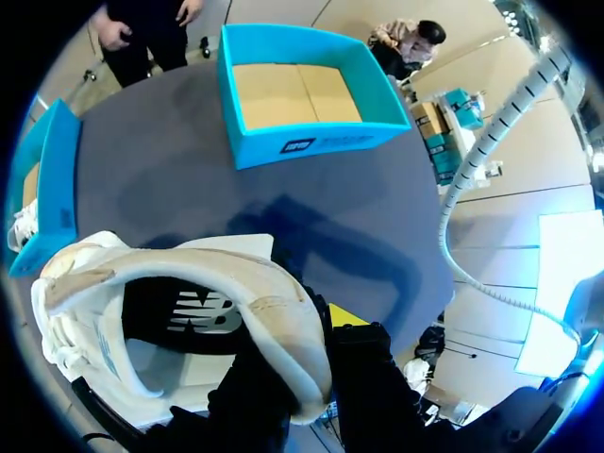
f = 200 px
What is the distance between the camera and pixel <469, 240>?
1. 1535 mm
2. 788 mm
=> 1.
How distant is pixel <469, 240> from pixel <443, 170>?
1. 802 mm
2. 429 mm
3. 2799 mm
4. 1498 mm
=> 1.
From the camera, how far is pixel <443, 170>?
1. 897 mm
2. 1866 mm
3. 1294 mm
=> 3.
